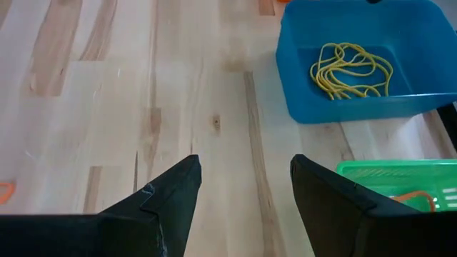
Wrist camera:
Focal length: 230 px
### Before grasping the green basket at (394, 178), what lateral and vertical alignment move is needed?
14.8 cm right and 6.7 cm down.

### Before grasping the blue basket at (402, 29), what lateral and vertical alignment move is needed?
21.4 cm right and 6.8 cm up.

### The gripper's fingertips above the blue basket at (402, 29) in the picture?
Nope.

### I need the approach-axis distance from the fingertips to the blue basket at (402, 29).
About 22.4 cm.

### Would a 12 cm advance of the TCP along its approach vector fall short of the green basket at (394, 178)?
Nope.

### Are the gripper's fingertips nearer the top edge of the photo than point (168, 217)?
Yep.

